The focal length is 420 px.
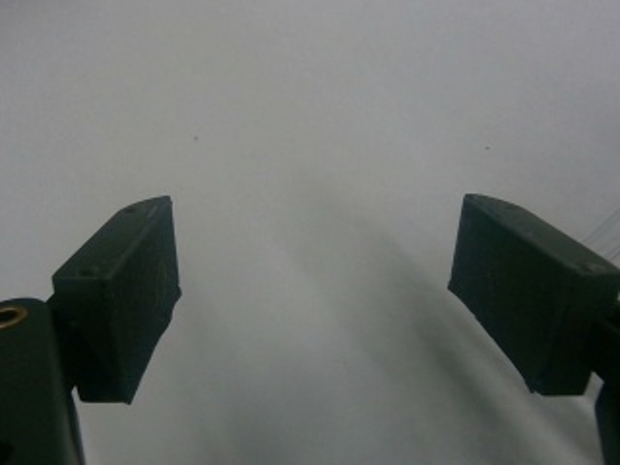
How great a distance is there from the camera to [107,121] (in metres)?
0.19

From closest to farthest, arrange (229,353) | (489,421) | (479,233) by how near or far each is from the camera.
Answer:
(479,233) < (489,421) < (229,353)

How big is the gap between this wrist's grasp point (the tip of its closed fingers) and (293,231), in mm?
39

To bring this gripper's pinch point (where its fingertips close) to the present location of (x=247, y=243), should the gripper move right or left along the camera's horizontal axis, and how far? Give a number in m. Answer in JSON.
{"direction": "left", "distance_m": 0.025}

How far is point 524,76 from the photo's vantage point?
15.3cm

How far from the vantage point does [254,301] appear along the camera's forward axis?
14.5 centimetres

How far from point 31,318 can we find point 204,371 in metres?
0.08

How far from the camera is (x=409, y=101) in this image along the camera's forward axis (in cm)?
15.9

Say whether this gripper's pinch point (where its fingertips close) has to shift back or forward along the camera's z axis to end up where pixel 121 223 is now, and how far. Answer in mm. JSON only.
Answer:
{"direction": "back", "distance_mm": 27}

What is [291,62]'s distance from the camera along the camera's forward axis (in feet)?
0.58

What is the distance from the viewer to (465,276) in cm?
10.2

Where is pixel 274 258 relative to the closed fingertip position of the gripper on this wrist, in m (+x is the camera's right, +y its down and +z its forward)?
(-0.015, 0.003, 0.036)

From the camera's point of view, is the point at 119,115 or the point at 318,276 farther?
the point at 119,115

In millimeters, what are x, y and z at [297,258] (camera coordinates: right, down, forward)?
(-5, 9, 147)

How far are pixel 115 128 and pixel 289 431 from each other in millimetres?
148

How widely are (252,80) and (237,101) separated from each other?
1.2 centimetres

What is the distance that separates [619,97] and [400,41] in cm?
7.7

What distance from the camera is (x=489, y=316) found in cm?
9.4

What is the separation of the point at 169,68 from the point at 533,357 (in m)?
0.18

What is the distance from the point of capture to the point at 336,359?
13.3cm

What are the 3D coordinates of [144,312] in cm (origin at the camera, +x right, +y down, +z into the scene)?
(-3.3, 1.6, 8.1)

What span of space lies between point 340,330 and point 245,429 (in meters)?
0.04

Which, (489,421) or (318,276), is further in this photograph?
(318,276)

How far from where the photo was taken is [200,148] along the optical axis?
6.77 inches

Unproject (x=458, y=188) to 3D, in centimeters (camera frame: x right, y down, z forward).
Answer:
(4.9, -1.5, 14.4)

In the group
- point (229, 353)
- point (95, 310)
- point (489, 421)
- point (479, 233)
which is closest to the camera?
point (95, 310)

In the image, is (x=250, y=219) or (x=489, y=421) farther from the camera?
(x=250, y=219)
